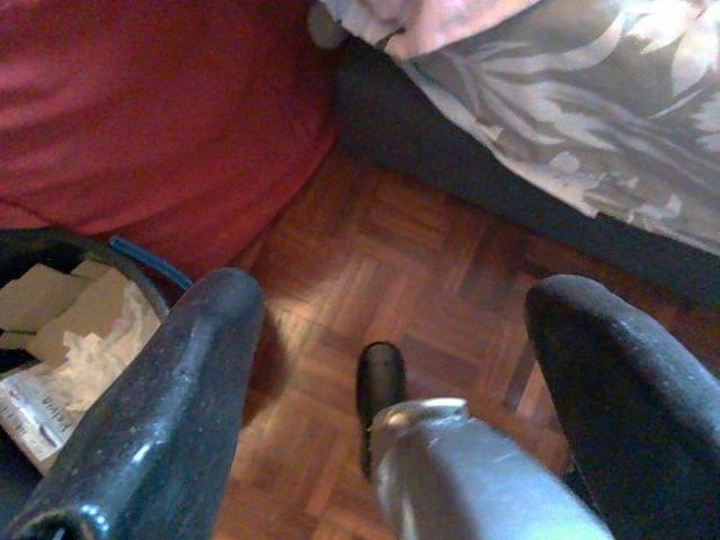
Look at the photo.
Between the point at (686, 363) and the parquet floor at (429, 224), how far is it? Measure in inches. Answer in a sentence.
The parquet floor at (429, 224) and the point at (686, 363) sit about 24.9 in from each other.
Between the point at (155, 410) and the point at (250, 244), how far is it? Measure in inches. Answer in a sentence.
The point at (250, 244) and the point at (155, 410) sit about 25.8 in from each other.
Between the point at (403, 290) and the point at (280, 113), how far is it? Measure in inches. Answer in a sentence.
The point at (280, 113) and the point at (403, 290) sit about 12.1 in from each other.
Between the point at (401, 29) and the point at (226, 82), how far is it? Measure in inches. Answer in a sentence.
The point at (226, 82) and the point at (401, 29) sit about 6.5 in from each other.
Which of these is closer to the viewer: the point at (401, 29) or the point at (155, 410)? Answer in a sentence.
Between the point at (401, 29) and the point at (155, 410), the lens is nearest to the point at (155, 410).
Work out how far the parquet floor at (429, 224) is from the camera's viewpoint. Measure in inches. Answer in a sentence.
The camera sees the parquet floor at (429, 224) at a depth of 27.1 in.
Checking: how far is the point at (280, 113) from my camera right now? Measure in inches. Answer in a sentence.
As far as I can tell, the point at (280, 113) is 20.1 in from the camera.
